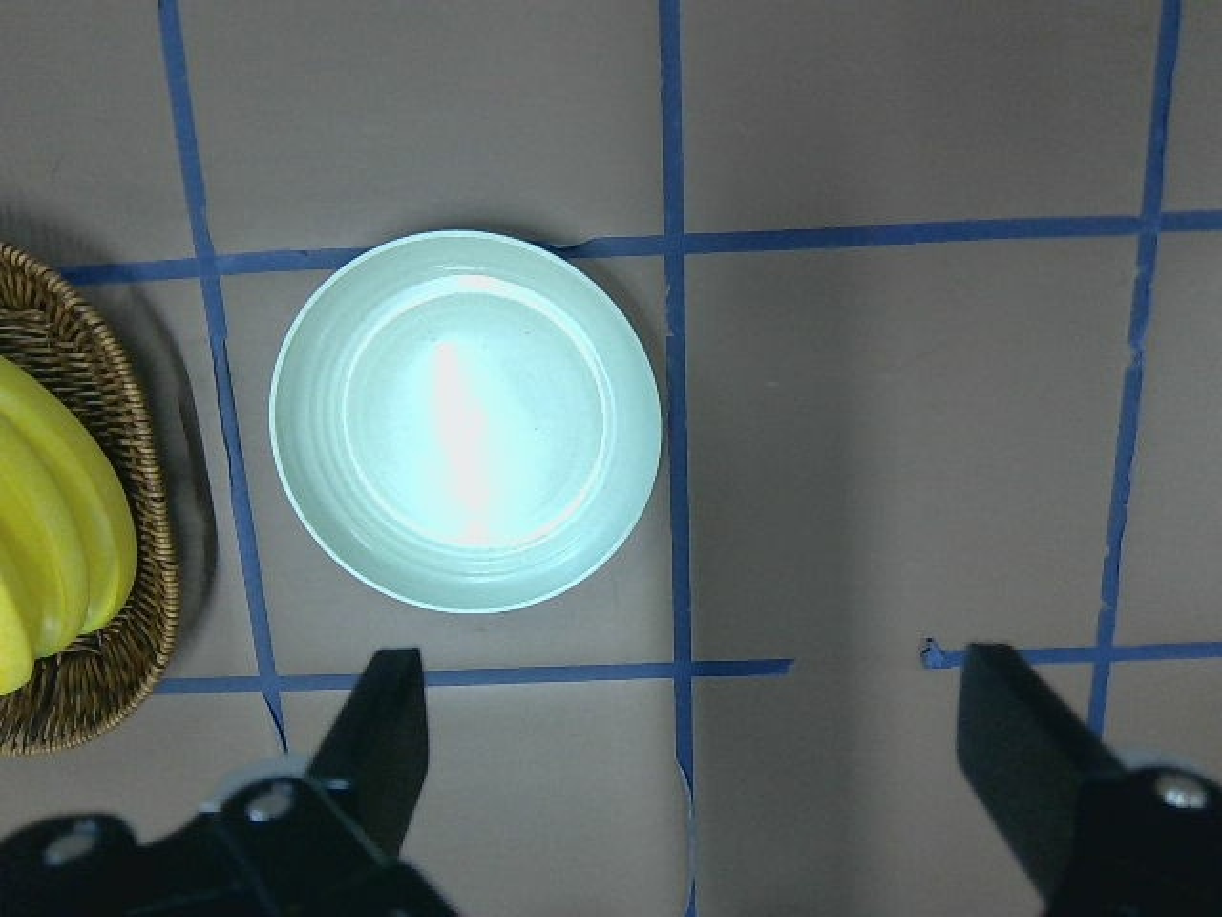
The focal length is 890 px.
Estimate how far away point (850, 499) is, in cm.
48.6
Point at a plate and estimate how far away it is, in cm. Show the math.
Position in the image: (464, 411)
Endpoints: (270, 422), (659, 422)
Span in the image = 659 - 270 = 389 px
Actual span ~ 19.7 cm
Depth = focal length * actual span / span in the image = 890 * 19.7 / 389 = 45.1 cm
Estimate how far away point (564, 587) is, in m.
0.473
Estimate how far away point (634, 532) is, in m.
0.491
